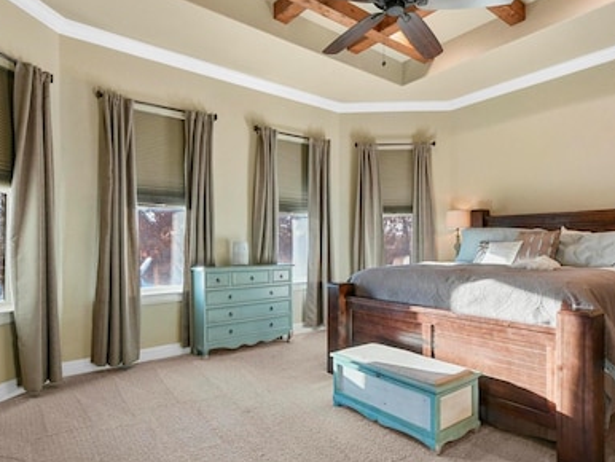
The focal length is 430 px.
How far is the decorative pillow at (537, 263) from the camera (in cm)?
339.1
